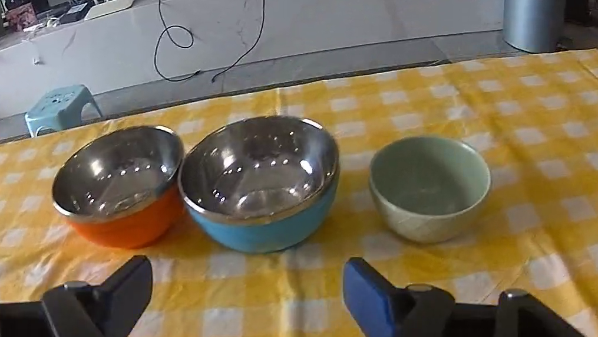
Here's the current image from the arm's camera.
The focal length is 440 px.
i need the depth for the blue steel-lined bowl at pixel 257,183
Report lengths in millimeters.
roughly 351 mm
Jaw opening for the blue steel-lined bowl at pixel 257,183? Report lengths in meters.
roughly 0.114 m
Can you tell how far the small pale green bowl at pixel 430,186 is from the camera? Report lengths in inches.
roughly 13.1 in
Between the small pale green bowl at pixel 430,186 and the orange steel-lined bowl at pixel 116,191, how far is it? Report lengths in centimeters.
roughly 26.4 cm
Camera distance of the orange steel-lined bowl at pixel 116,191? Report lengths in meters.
roughly 0.375 m
